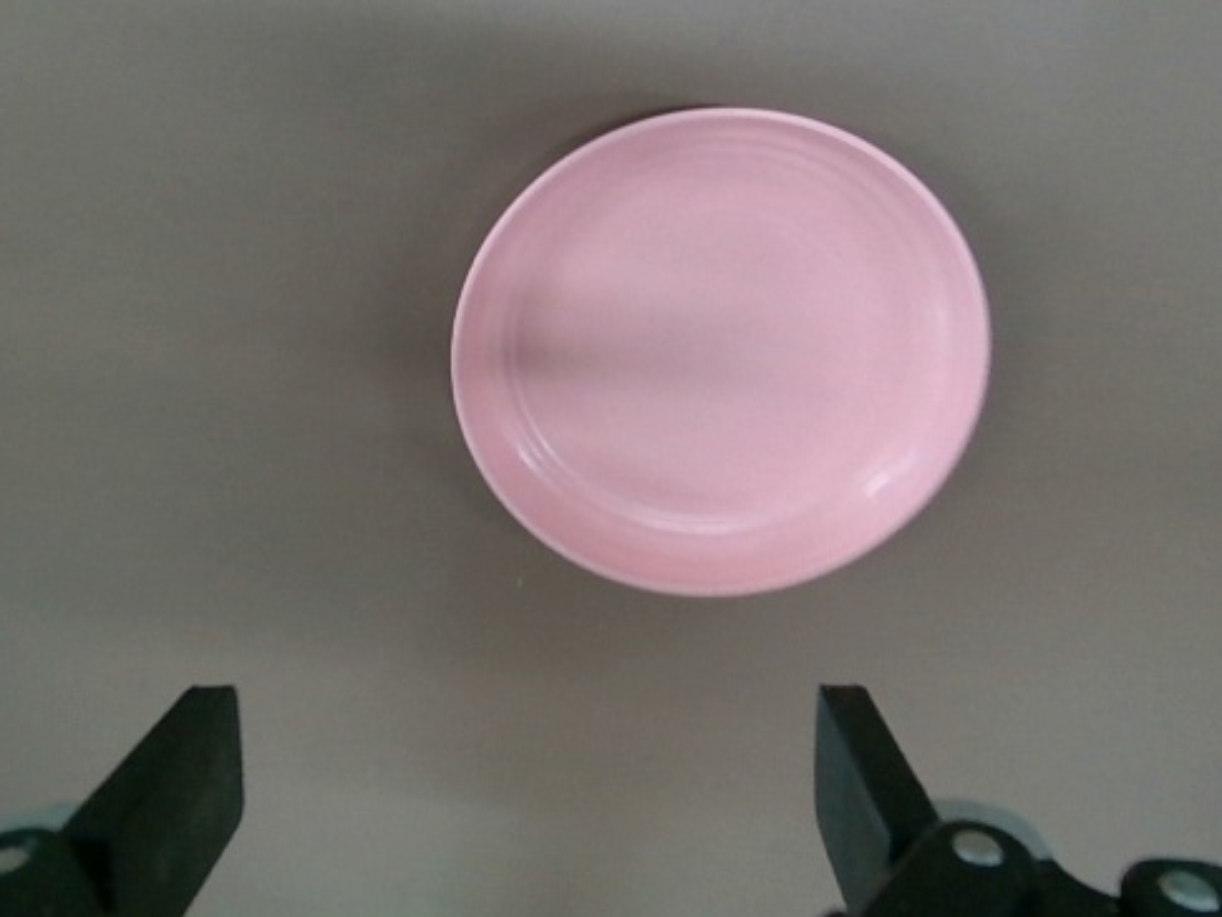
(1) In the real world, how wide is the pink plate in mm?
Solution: 197mm
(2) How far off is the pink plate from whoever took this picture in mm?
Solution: 381mm
